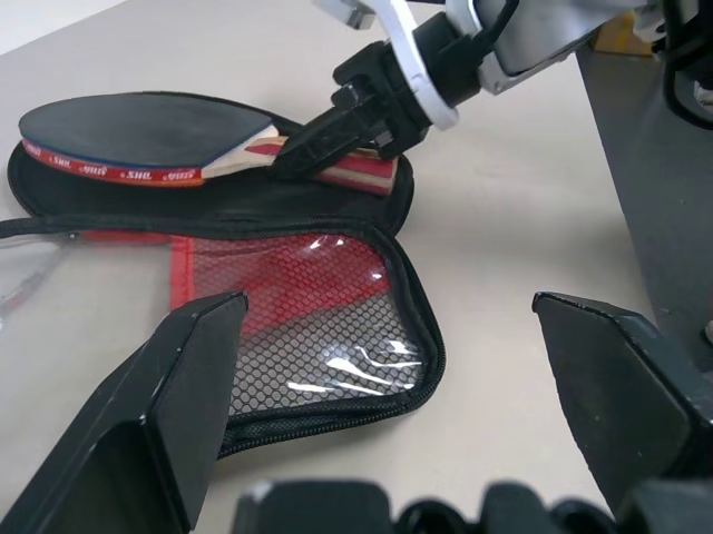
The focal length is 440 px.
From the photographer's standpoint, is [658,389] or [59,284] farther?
[59,284]

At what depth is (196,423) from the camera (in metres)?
0.071

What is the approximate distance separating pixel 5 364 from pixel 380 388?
0.569 feet

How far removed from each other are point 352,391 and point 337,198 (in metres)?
0.137

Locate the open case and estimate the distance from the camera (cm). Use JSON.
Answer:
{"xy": [322, 377], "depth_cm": 19.0}

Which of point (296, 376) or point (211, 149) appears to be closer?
point (296, 376)

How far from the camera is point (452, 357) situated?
211 millimetres

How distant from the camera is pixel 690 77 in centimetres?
20.4

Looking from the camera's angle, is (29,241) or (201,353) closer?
(201,353)

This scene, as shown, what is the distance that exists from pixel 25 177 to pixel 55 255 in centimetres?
7.1

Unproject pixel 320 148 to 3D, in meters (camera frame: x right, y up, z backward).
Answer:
(-0.022, 0.072, -0.260)

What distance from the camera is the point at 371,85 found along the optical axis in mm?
235

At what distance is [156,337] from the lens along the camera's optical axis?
0.238 ft

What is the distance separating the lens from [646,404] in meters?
0.066

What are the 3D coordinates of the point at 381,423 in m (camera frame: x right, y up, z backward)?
(0.011, -0.066, -0.185)

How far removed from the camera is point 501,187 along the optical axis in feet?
1.023

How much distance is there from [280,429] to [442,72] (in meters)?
0.185

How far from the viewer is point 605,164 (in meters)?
0.341
